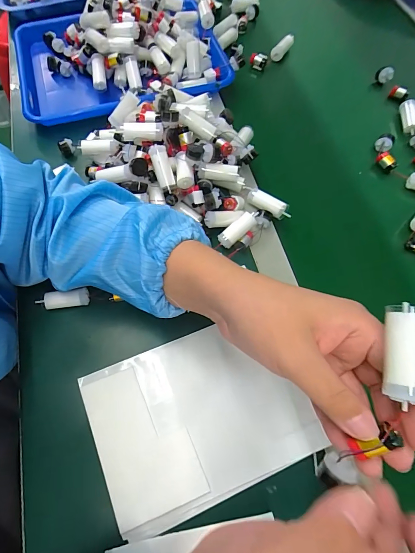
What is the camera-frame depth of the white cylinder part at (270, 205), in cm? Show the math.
Edge pixels: (245, 192), (291, 216)
Real size across the view ≈ 6.6 cm
Size in pixels = √((291 - 245)² + (216 - 192)²) = 52 px
Focal length ≈ 320 px
Distance from the camera = focal length · real size / size in pixels = 320 · 6.6 / 52 = 40.6 cm
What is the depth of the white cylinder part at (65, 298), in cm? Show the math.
Edge pixels: (35, 302), (89, 296)
Real size across the view ≈ 6.4 cm
Size in pixels = √((89 - 35)² + (302 - 296)²) = 54 px
Distance from the camera = focal length · real size / size in pixels = 320 · 6.4 / 54 = 37.9 cm
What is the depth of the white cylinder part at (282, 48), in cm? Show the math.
Edge pixels: (293, 35), (271, 60)
Real size across the view ≈ 5.9 cm
Size in pixels = √((293 - 271)² + (60 - 35)²) = 33 px
Distance from the camera = focal length · real size / size in pixels = 320 · 5.9 / 33 = 57.2 cm
